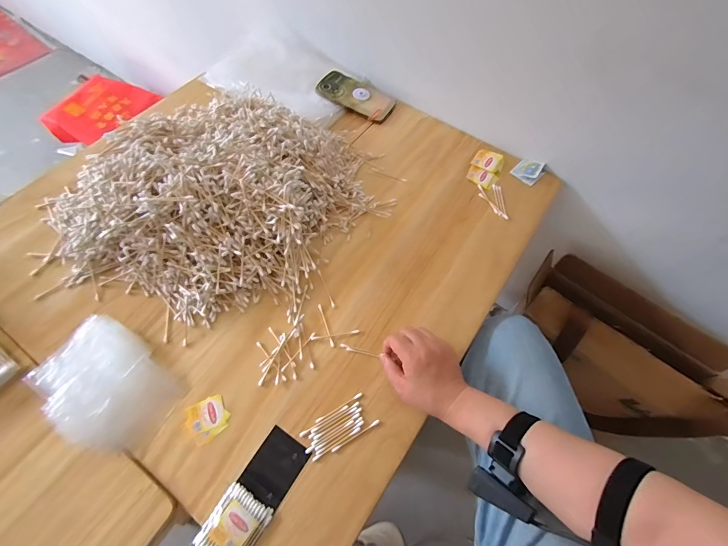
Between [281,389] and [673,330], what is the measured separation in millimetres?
755

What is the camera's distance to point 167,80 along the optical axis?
4.282ft

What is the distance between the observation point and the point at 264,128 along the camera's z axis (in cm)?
60.6

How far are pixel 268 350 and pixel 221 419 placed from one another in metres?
0.104

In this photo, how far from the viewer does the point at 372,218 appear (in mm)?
627

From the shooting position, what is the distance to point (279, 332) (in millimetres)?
528

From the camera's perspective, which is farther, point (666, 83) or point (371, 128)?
point (371, 128)

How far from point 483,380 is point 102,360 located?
1.769 feet

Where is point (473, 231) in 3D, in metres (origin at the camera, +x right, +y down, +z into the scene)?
(0.189, -0.072, 0.628)

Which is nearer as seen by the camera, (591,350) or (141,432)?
(141,432)

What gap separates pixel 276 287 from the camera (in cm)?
55.6

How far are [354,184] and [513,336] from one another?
0.368 meters

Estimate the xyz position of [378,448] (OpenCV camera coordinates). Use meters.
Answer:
(0.019, 0.225, 0.462)

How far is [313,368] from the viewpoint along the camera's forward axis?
0.508 metres

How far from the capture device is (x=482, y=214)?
643 millimetres

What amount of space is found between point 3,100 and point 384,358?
6.286 ft

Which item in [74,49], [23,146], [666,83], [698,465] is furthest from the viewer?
[74,49]

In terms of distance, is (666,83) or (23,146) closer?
(666,83)

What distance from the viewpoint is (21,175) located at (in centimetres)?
124.2

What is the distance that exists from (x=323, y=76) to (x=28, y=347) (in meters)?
0.702

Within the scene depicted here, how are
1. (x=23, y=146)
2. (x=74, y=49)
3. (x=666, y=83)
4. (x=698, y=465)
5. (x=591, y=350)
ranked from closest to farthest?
(x=666, y=83)
(x=591, y=350)
(x=698, y=465)
(x=23, y=146)
(x=74, y=49)

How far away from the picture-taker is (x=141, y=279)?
548 mm

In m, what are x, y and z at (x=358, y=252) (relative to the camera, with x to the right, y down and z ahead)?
(-0.010, -0.034, 0.600)
